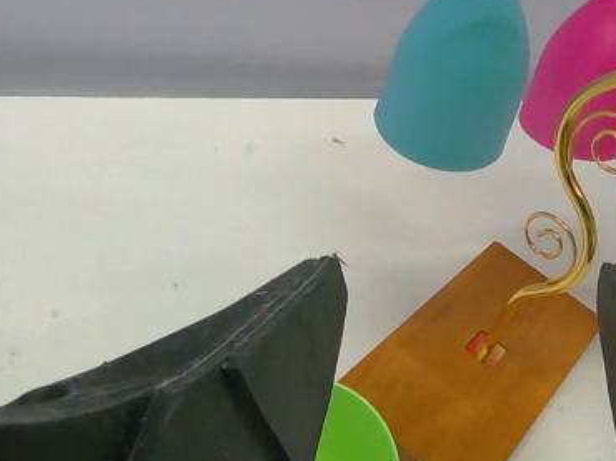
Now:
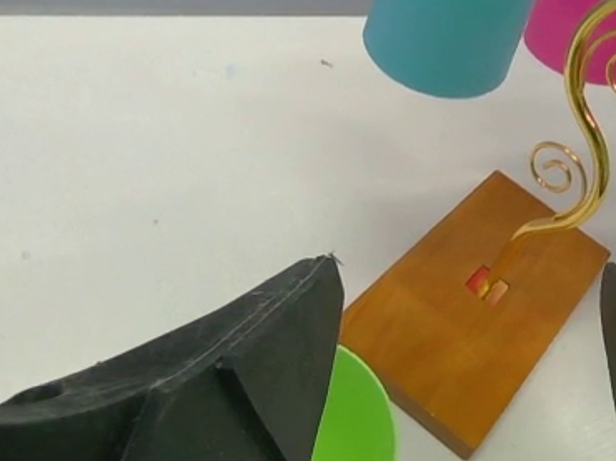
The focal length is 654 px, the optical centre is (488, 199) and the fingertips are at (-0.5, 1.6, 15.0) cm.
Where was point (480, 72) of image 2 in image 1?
[479, 148]
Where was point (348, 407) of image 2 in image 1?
[350, 438]
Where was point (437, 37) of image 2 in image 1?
[440, 118]
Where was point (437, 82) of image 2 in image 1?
[440, 157]
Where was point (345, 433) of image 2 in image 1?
out of view
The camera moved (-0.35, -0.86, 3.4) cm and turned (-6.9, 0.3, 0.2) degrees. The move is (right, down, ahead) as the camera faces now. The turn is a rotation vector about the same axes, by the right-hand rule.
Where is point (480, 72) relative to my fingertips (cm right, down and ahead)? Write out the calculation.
Same point in image 1: (479, 148)
Lens distortion: small
With the camera's turn undone = (479, 148) rotated by (6.9, -0.3, -0.2) degrees = (475, 68)
Parallax in x = 475 − 480 = -5 px, too small to triangulate
Depth ≈ 33.9 cm
Right of the camera = (x − centre x) × depth / focal length = (480 − 488) × 33.9 / 654 = -0.4 cm
Down from the camera = (y − centre y) × depth / focal length = (72 − 199) × 33.9 / 654 = -6.6 cm
From the fingertips = (right, down, depth) − fingertips = (-0.4, -6.6, 33.9) − (-0.5, 1.6, 15.0) = (0.1, -8.2, 18.9) cm
Between the fingers? no
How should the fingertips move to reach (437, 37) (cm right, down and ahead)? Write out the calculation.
Same point in image 1: (440, 118)
Lens distortion: small
With the camera's turn undone = (440, 118) rotated by (6.9, -0.3, -0.2) degrees = (435, 37)
Parallax in x = 435 − 437 = -2 px, too small to triangulate
Depth ≈ 31.9 cm
Right of the camera = (x − centre x) × depth / focal length = (437 − 488) × 31.9 / 654 = -2.5 cm
Down from the camera = (y − centre y) × depth / focal length = (37 − 199) × 31.9 / 654 = -7.9 cm
From the fingertips = (right, down, depth) − fingertips = (-2.5, -7.9, 31.9) − (-0.5, 1.6, 15.0) = (-2.0, -9.5, 16.9) cm
Between the fingers? no
